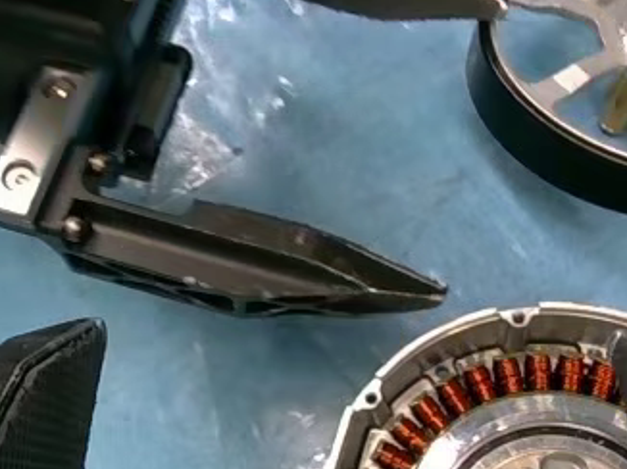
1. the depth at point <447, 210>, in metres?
0.206 m.
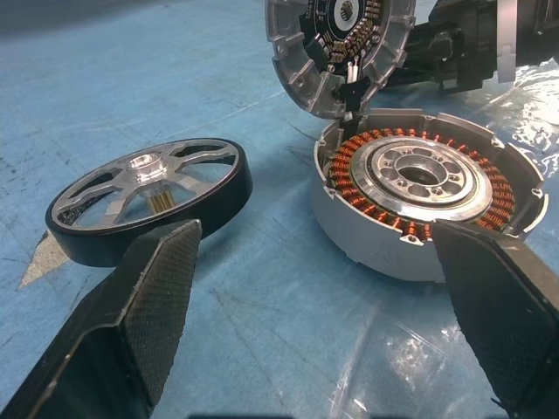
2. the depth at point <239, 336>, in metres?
0.123 m.
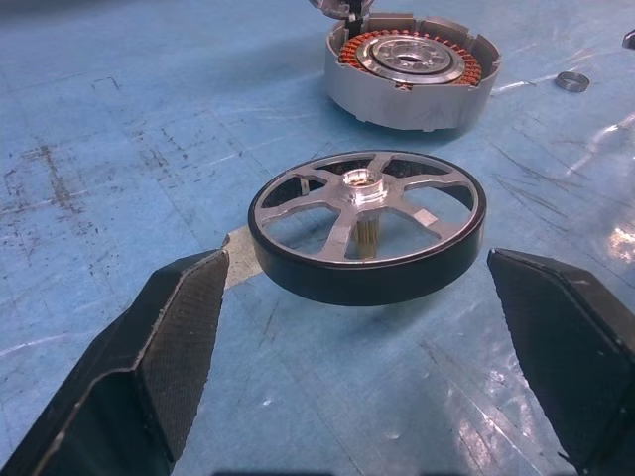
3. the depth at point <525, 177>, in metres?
0.196 m.
